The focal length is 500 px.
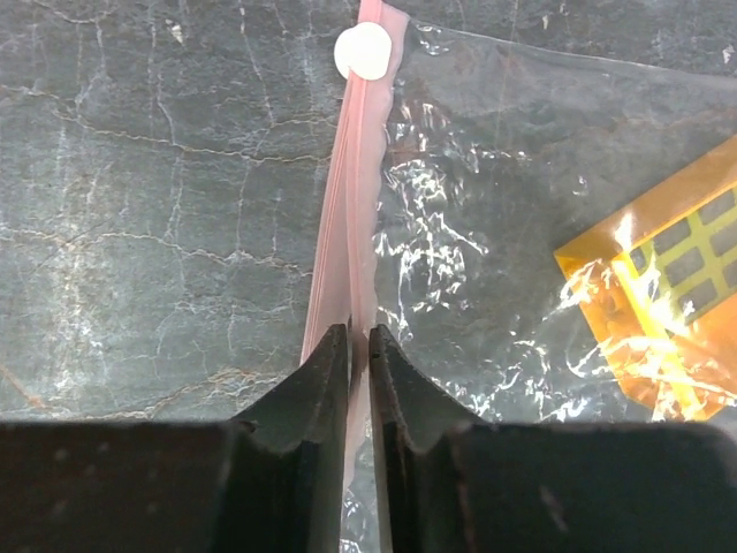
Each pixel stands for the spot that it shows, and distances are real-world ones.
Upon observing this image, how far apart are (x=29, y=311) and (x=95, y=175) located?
0.150ft

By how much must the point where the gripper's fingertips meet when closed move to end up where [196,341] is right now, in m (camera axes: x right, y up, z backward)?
(-0.052, -0.003, -0.009)

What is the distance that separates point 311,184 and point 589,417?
0.445ft

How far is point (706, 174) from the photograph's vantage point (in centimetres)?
18.1

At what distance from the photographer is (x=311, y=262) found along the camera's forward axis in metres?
0.16

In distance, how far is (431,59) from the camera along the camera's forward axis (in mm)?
160

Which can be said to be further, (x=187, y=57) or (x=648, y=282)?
(x=648, y=282)

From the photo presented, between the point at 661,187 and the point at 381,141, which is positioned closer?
the point at 381,141

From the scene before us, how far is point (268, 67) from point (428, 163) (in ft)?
0.19

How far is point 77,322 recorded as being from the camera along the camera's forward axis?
0.15 meters

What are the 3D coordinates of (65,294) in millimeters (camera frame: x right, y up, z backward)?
(-92, -5, -149)

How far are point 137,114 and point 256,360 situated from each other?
3.28 inches

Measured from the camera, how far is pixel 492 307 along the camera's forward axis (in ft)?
0.58

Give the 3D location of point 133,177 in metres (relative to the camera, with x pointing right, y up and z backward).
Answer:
(-0.071, 0.030, -0.148)

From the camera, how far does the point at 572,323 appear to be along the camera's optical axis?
183 mm

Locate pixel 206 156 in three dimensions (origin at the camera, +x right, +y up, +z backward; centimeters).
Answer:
(-4.9, 3.7, -15.2)

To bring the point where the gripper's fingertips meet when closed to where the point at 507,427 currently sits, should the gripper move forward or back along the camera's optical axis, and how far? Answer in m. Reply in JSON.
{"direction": "back", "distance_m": 0.115}

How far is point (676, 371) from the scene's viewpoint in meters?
0.20

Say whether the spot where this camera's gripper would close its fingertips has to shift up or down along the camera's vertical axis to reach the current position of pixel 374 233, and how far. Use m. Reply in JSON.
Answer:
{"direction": "up", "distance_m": 0.032}

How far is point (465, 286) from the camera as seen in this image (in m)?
0.17

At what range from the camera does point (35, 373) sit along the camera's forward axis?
15.0 centimetres

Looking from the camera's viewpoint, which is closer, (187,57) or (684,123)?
(187,57)

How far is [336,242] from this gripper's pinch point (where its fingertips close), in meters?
0.03

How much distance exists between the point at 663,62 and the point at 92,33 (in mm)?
187

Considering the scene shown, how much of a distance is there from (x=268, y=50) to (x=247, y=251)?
6.2 centimetres
